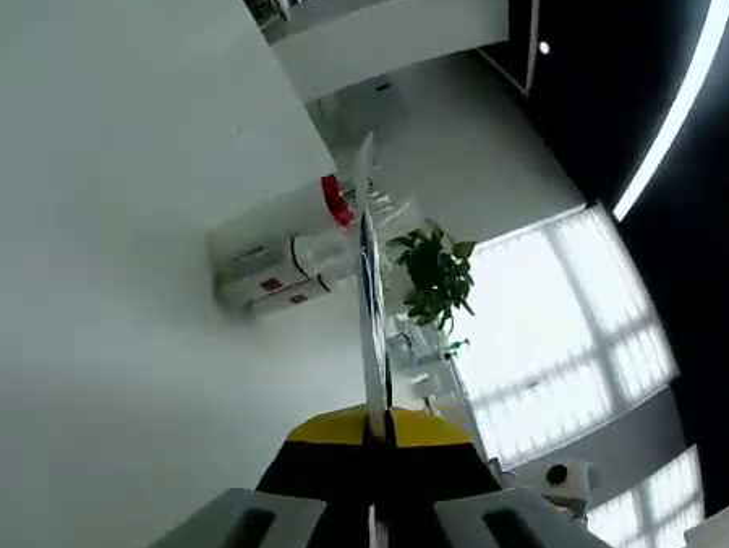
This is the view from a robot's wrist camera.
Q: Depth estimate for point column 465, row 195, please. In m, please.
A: Maybe 2.719m.
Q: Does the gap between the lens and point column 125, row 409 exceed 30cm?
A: No.
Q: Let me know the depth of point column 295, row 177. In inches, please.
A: That's 25.6in.
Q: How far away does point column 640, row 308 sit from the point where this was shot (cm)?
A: 208.5cm or so.
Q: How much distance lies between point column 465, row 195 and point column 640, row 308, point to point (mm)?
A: Straight line: 1790mm.
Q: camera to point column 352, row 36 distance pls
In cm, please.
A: That's 215.3cm.
